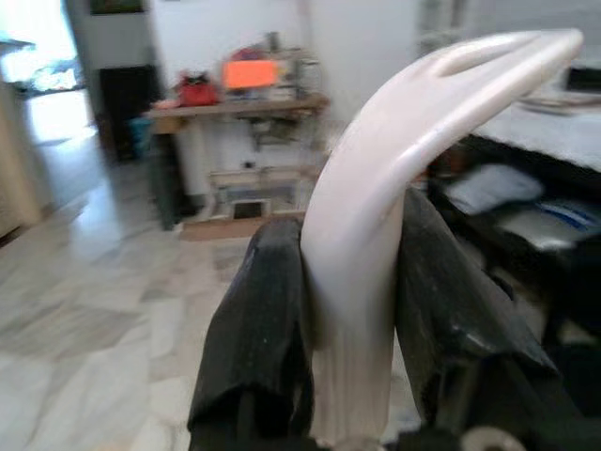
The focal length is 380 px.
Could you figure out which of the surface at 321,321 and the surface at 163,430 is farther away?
the surface at 163,430
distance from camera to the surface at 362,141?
2.6 inches
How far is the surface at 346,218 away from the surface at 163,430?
43.6 inches
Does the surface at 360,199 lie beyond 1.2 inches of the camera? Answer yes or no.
yes
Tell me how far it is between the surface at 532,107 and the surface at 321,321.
44.9 inches
